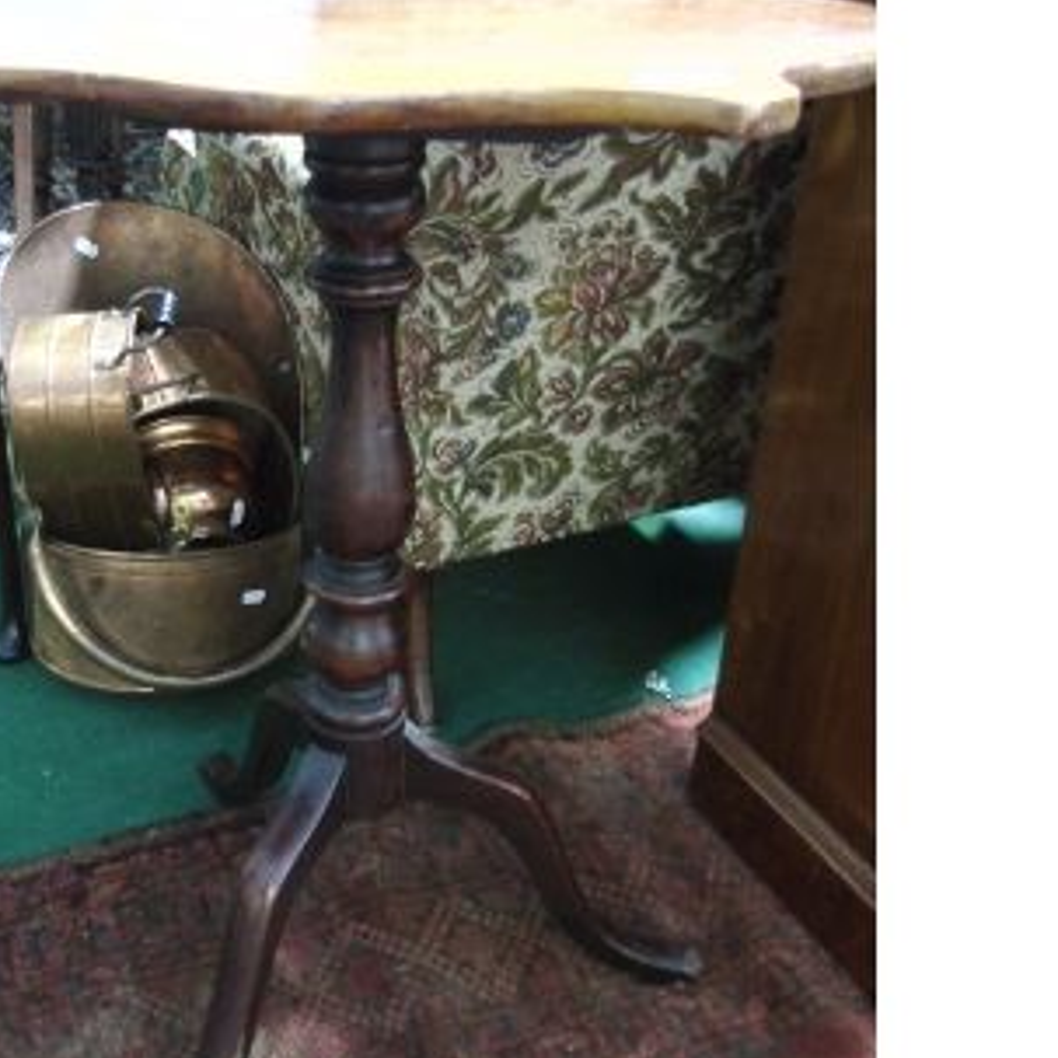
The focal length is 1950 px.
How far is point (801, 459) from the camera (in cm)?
136.8
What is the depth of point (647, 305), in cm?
148.3
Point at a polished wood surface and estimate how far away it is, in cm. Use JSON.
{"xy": [378, 50], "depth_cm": 103.4}
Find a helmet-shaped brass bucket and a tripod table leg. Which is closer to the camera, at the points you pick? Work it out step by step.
Helmet-shaped brass bucket: pixel (151, 448), depth: about 163.7 cm
Tripod table leg: pixel (535, 853), depth: about 136.0 cm
Comparison: 136.0 < 163.7
Closer: tripod table leg
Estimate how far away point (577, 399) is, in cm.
150.0
